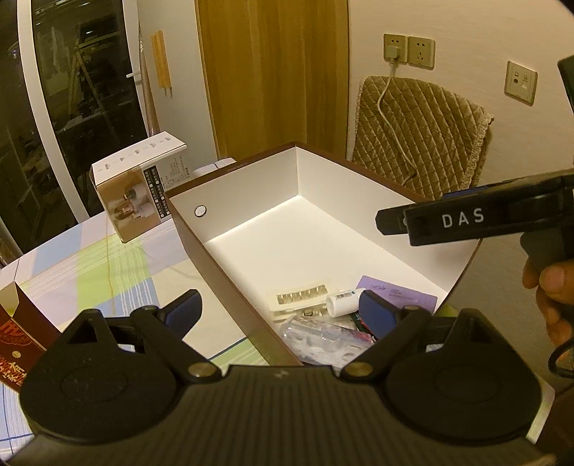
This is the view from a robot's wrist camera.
(1) I want to know how far the white product box seen at x=136, y=194 is from the camera. (in metres) Number only.
Solution: 0.43
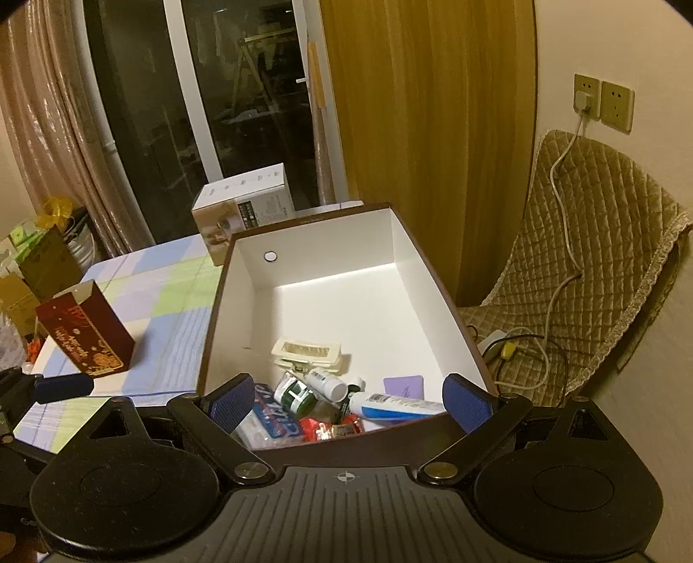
(2) I want to know how far the cream clip seen at x=310, y=353 is from the camera. (in metres) Number only.
Solution: 0.40
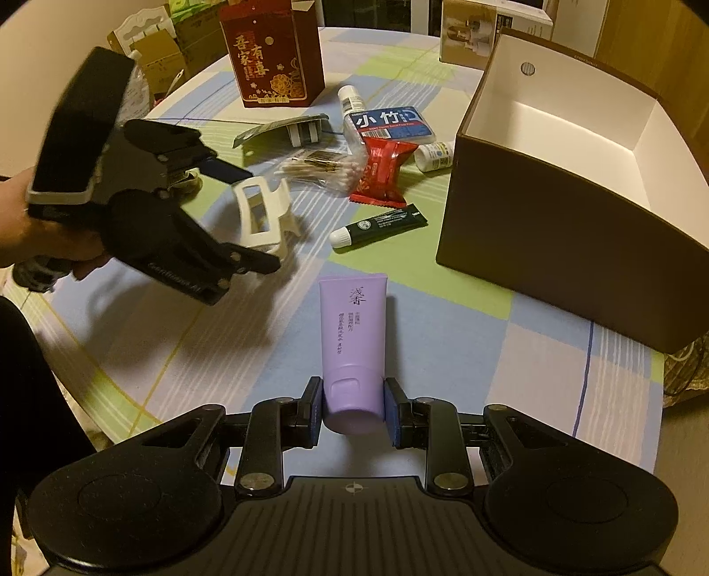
(3) I want to know how far the purple tube seen at x=353, y=337 is from the camera. (in metres) Number only.
Solution: 0.15
